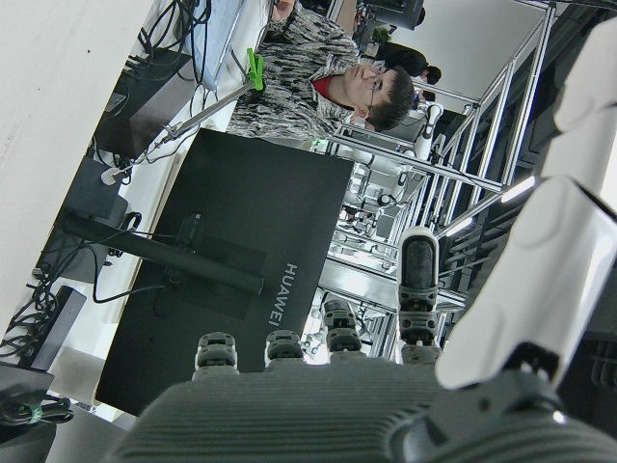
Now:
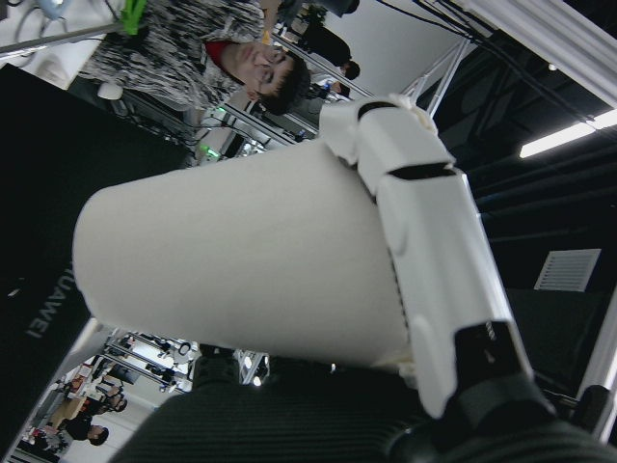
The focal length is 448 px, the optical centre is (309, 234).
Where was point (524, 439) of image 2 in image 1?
on the gripper
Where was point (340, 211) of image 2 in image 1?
out of view
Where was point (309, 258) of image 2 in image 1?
out of view
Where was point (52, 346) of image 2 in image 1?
hidden
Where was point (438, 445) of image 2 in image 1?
on the gripper
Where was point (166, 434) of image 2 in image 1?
on the gripper
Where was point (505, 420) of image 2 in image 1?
on the gripper
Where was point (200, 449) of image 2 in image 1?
on the gripper
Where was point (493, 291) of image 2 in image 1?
on the gripper
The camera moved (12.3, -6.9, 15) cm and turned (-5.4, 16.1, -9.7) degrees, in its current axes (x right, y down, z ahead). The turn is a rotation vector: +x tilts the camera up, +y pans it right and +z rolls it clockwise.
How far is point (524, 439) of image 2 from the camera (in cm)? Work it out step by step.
In image 1: it moves with the camera, so can't triangulate
Depth by eye: about 6.8 cm
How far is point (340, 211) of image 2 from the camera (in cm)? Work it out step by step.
In image 1: out of view, so can't triangulate
Depth by eye: about 11.3 cm
